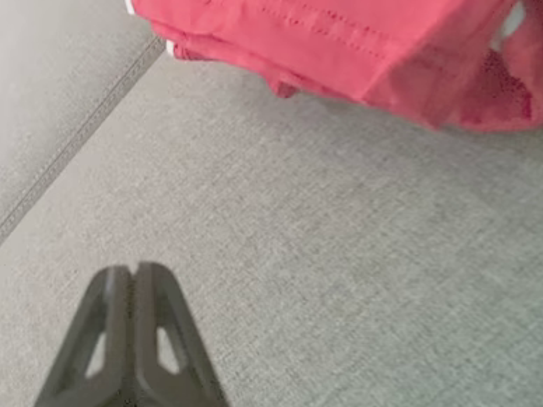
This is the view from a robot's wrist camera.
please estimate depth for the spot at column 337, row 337 19.3 cm.
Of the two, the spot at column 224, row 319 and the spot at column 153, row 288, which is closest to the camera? The spot at column 153, row 288.
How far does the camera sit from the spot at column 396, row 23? 18.4 cm.
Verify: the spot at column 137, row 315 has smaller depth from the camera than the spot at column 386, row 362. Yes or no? Yes.
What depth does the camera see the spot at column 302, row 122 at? 25.9 cm.
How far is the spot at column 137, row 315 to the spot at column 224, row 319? 13.7 cm.
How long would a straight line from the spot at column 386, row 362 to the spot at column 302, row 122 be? 10.6 cm.
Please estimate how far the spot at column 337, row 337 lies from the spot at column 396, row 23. 8.3 cm.
